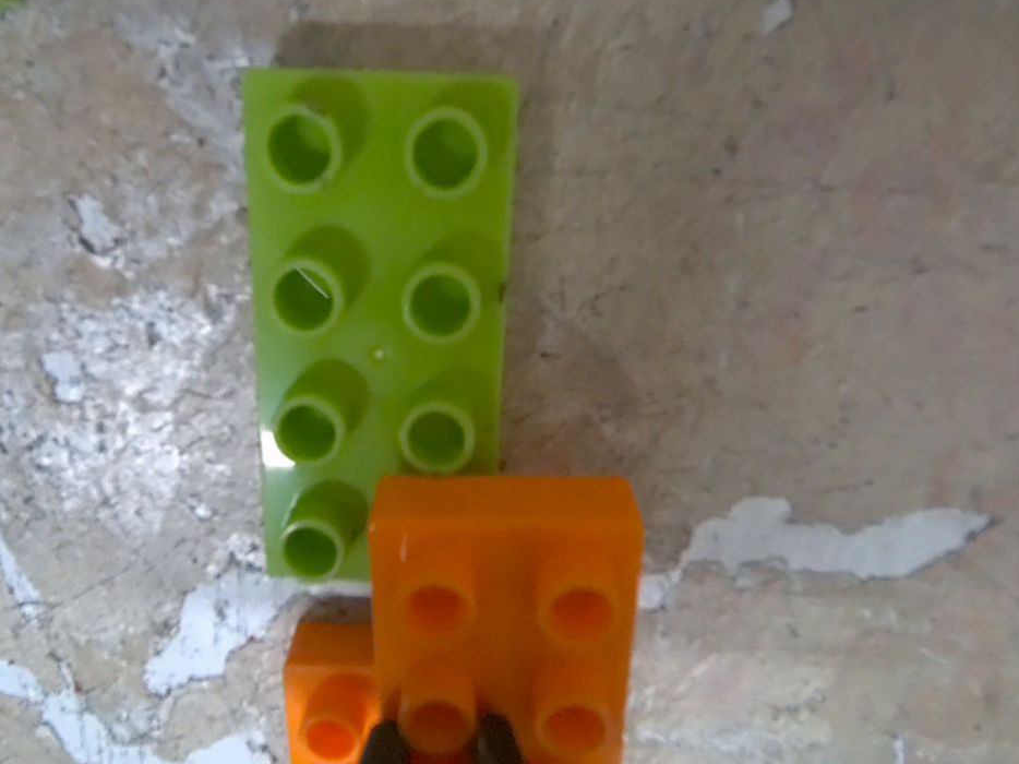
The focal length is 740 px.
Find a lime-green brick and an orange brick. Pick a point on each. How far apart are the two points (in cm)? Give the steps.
Lime-green brick: at (382, 156), depth ≈ 8.5 cm
Orange brick: at (505, 560), depth ≈ 8.6 cm
Difference across the image ≈ 4.6 cm
Depth difference = 8.6 − 8.5 = 0.1 cm
Total distance = √(difference across the image² + depth difference²) = √(4.6² + 0.1²) = 4.6 cm
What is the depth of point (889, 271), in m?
0.10
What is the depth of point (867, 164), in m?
0.09
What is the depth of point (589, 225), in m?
0.10
